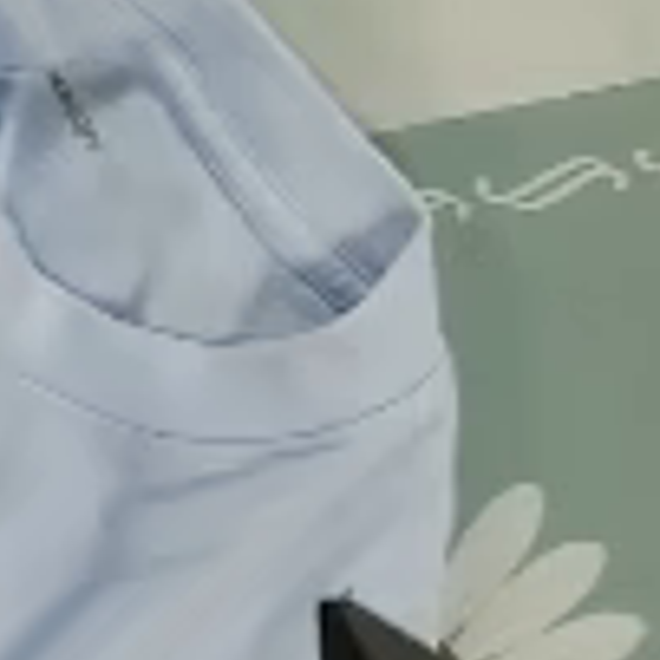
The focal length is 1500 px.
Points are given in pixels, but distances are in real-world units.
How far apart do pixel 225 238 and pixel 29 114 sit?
5.6cm

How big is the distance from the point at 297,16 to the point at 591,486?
13.0cm

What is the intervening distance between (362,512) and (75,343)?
0.079m

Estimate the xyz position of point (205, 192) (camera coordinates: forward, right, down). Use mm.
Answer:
(354, -29, -32)

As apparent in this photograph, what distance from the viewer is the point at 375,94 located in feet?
1.160

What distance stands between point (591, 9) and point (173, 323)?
0.119 m

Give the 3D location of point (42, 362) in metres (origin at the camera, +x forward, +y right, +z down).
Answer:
(0.353, -0.068, 0.008)

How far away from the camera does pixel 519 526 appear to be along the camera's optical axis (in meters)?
0.364

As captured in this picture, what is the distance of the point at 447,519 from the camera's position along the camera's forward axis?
14.15 inches

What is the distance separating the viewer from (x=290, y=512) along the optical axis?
1.180 feet

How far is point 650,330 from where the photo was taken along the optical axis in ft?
1.177

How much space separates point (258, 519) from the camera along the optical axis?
14.15 inches

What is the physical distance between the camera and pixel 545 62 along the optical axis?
353 mm

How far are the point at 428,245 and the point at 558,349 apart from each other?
39mm

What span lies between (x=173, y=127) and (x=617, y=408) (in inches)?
4.82

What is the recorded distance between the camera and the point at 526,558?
36.5 centimetres

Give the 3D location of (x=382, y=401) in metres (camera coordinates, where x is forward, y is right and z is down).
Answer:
(0.356, 0.012, 0.017)

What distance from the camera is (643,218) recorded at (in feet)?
1.168
